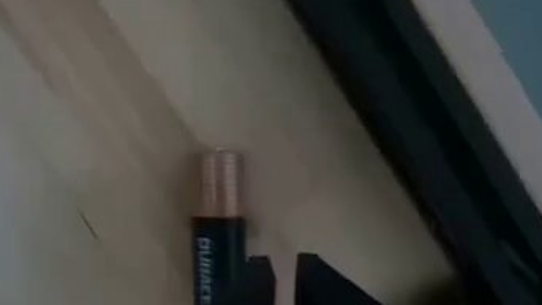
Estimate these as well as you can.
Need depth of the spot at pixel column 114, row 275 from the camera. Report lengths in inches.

5.2 in

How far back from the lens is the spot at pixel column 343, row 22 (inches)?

4.8 in

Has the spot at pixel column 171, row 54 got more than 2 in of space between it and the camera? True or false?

true

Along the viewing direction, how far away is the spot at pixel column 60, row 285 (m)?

0.132 m

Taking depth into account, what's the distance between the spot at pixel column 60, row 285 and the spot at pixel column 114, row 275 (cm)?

1.5 cm

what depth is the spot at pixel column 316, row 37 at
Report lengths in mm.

133 mm

